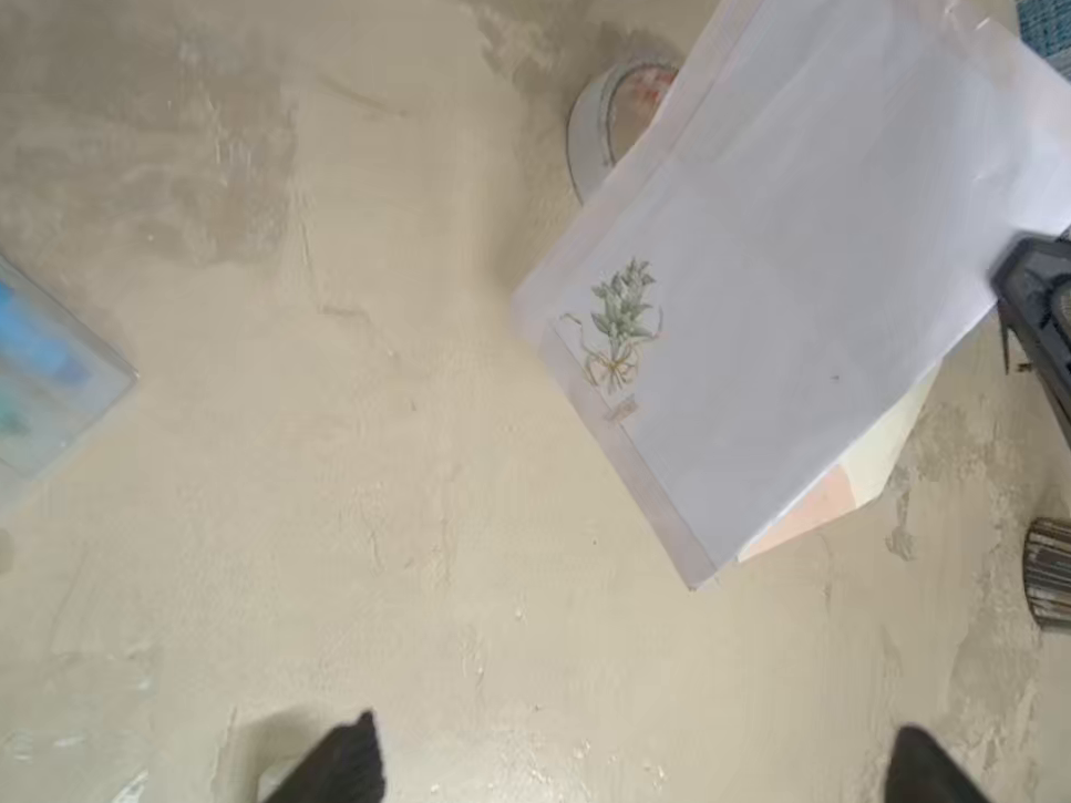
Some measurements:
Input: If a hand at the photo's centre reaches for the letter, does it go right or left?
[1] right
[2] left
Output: 1
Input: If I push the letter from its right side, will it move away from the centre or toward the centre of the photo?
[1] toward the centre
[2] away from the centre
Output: 1
